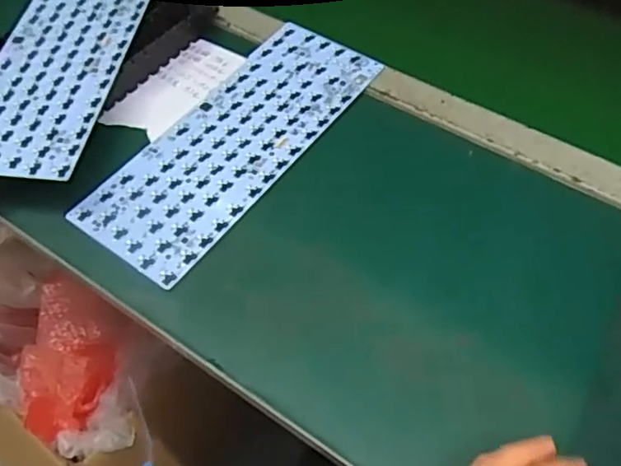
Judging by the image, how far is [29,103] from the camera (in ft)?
1.705

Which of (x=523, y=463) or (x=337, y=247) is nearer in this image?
(x=523, y=463)

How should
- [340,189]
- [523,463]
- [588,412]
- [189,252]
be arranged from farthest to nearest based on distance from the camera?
[340,189]
[189,252]
[588,412]
[523,463]

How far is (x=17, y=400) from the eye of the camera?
0.789 metres

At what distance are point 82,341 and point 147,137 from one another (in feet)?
1.391

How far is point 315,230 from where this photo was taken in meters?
0.499

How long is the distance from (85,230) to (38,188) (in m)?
0.053

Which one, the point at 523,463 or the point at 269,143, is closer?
the point at 523,463

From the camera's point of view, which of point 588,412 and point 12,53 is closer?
point 588,412

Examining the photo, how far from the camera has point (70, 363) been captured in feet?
2.424

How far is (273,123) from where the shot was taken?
0.546 m

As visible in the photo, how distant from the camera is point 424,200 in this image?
522 mm

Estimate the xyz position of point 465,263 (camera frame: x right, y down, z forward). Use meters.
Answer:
(0.133, 0.026, 0.501)

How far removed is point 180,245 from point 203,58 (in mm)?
232

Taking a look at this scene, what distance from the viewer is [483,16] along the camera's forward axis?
685 mm

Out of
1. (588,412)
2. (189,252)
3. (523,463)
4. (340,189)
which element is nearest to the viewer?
(523,463)

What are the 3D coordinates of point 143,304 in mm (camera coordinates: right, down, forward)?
(-127, 54, 443)

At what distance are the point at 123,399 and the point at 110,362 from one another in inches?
2.49

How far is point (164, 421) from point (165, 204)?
45.8 centimetres

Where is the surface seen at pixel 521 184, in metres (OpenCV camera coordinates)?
(0.185, -0.042, 0.512)

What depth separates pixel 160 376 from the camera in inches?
32.45

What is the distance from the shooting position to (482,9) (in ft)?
2.236

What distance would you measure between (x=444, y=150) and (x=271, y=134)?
0.159 meters
